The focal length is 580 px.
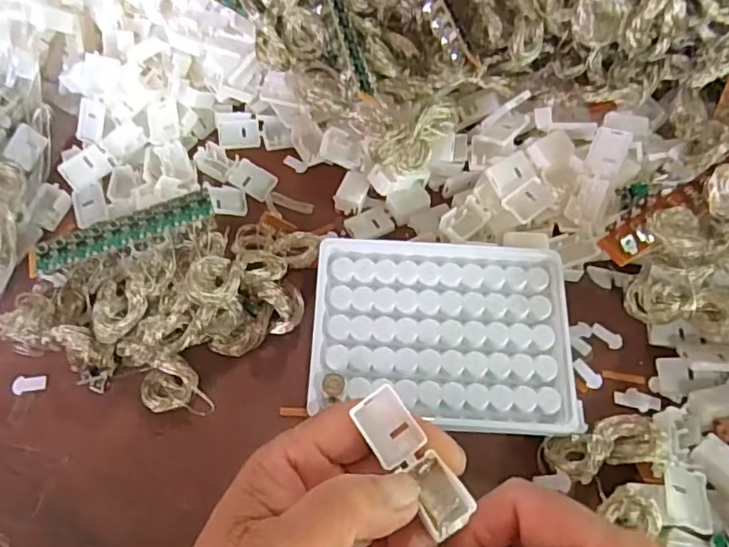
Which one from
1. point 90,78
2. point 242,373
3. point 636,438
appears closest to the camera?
point 636,438

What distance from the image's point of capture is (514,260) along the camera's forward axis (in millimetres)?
318

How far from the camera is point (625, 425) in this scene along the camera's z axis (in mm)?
285

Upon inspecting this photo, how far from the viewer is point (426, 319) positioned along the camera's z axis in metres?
0.30

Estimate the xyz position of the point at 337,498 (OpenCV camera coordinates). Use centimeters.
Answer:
(-0.9, 7.3, 19.1)

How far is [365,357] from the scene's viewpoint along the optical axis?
0.29 m

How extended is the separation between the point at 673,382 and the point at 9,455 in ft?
1.13

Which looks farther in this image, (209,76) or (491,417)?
(209,76)

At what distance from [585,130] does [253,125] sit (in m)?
0.21

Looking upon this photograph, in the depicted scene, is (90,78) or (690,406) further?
(90,78)

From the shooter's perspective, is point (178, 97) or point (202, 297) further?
point (178, 97)

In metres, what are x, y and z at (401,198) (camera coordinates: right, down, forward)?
(0.023, -0.048, 0.361)

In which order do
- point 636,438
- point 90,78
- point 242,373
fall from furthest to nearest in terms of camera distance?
point 90,78
point 242,373
point 636,438

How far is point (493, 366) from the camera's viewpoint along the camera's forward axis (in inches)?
11.62

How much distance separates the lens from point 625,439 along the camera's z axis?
28.4 centimetres

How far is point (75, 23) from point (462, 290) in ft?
0.97

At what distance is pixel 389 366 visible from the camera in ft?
0.97

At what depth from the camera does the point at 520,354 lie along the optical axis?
0.30 m

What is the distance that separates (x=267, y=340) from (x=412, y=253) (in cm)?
9.3

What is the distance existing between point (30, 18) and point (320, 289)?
9.66 inches

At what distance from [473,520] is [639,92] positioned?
10.22 inches

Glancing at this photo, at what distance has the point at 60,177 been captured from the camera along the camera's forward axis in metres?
0.36

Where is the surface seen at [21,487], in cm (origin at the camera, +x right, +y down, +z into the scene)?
(-16.8, 10.4, 28.5)
